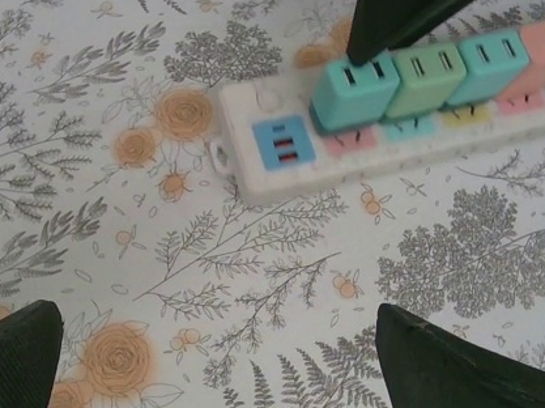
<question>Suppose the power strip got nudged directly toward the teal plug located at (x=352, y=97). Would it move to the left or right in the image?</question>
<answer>Right</answer>
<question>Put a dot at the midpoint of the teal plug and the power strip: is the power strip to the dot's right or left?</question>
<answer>Left</answer>
